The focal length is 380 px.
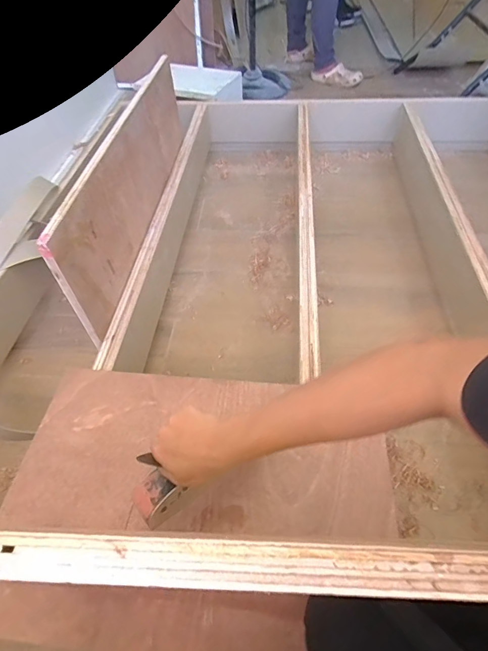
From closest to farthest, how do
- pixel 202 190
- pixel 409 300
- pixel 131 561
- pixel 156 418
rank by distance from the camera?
pixel 131 561
pixel 156 418
pixel 409 300
pixel 202 190

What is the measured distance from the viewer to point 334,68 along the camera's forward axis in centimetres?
210.3

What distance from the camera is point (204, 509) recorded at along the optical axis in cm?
54.1

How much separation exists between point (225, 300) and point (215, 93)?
1030 mm

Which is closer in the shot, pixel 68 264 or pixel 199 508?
pixel 199 508

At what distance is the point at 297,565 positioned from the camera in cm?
17.6

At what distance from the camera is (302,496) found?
1.799 feet

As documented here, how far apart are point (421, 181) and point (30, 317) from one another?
1.26 m

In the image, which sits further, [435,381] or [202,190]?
[202,190]

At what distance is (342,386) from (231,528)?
0.32 meters

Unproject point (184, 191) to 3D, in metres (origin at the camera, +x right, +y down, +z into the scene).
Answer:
(-0.193, -0.432, 1.227)

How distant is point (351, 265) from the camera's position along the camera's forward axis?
1.20 metres

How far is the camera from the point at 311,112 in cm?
165.0

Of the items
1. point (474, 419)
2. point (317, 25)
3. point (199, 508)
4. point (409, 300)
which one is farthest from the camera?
point (317, 25)

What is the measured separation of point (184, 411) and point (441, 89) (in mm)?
2471

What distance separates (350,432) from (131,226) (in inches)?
30.08

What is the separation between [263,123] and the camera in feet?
5.40

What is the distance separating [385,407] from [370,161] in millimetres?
1569

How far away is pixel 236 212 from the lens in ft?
4.51

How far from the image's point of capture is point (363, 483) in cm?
56.0

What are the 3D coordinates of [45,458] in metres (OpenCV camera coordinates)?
(-0.308, 0.206, 0.591)

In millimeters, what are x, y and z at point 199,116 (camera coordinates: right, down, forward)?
(-164, -776, 1414)

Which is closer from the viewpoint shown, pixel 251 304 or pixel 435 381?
pixel 435 381
